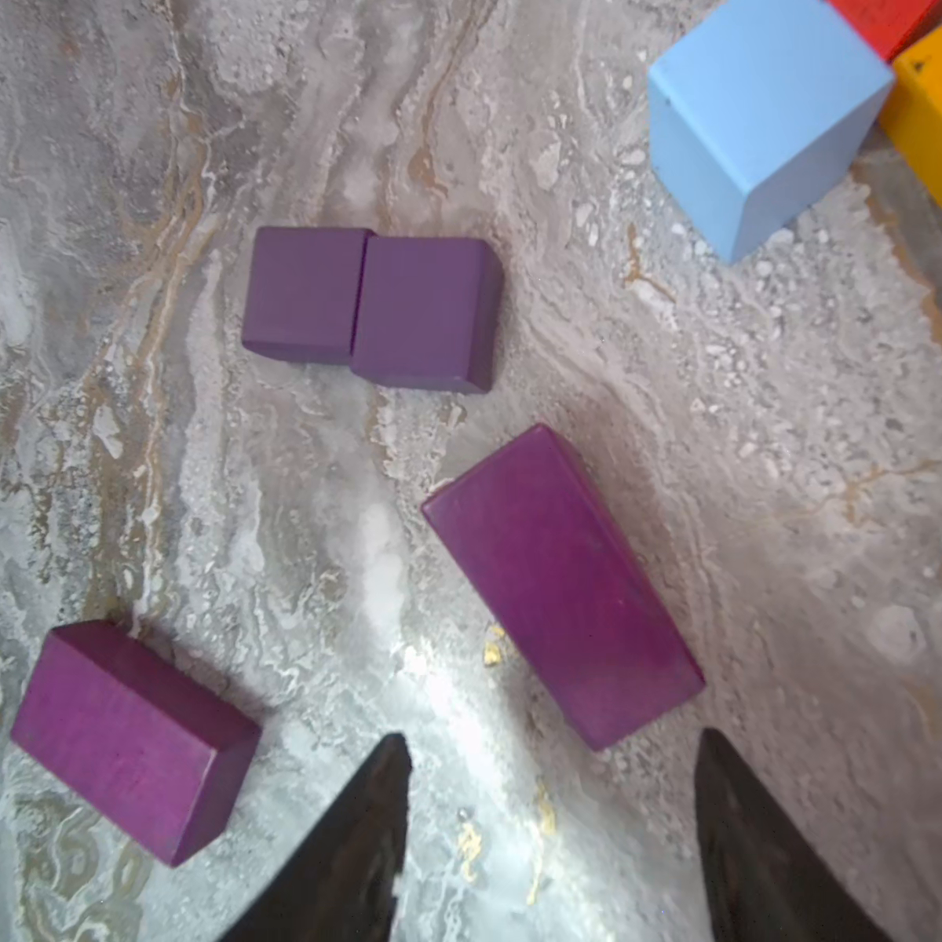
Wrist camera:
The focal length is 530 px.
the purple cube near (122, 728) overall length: 61mm.
